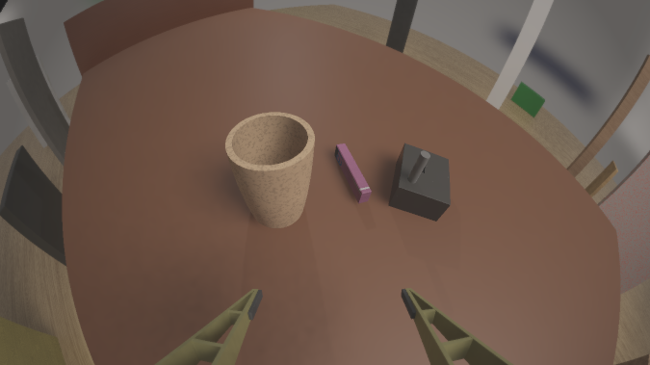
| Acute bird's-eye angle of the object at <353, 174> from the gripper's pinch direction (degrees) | 70 |
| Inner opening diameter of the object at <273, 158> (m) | 0.055 |
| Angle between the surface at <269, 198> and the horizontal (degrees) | 87 |
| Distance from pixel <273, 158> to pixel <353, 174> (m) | 0.083 |
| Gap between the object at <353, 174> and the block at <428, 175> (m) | 0.023 |
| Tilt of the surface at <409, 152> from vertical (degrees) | 90 |
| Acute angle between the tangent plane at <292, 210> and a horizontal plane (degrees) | 84 |
